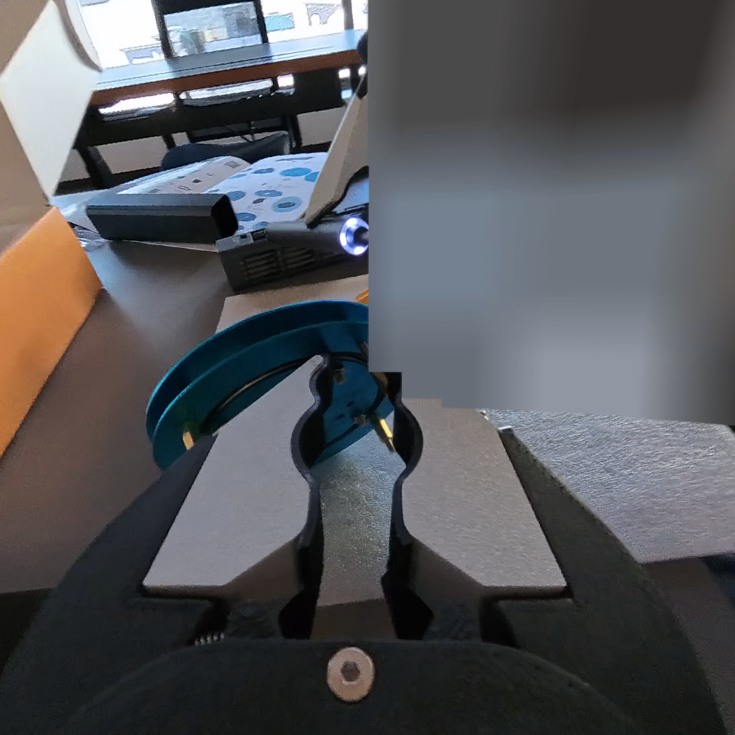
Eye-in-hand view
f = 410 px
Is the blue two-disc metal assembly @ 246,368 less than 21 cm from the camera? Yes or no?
yes
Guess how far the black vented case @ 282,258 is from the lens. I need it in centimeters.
It's about 39.4 cm away.
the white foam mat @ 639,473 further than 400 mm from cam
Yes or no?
no
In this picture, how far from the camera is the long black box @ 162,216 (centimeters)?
Maybe 47.0 cm.
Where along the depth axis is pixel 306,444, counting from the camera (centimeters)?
Pixel 306,444 sits about 9.8 cm away.
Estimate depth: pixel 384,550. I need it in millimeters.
Maybe 189 mm.
